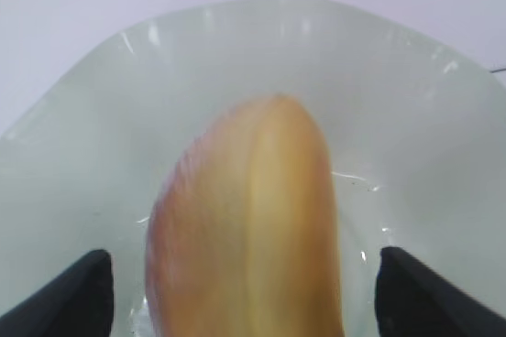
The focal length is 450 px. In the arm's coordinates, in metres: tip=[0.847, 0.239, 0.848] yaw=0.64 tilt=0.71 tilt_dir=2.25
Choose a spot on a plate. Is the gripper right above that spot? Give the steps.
Plate: at (428, 135)
Spot straight below the gripper: (248, 297)
Error right in the image ≈ 0.073 m
Error up in the image ≈ 0.061 m
Image right, in the arm's axes = (cos(yaw), sin(yaw)) = (cos(0.64), sin(0.64)) = (0.802, 0.597)
Image up, in the arm's axes = (-sin(yaw), cos(yaw)) = (-0.597, 0.802)
Move = error right · image right + error up · image up = 0.073 · (0.802, 0.597) + 0.061 · (-0.597, 0.802) = (0.022, 0.093) m
Target = tip + move = (0.847, 0.239) + (0.022, 0.093) = (0.869, 0.332) m
Distance to move = √(0.022² + 0.093²) = 0.096 m
Lined up (within 0.02 m)? 0.096 ≥ 0.02, so no
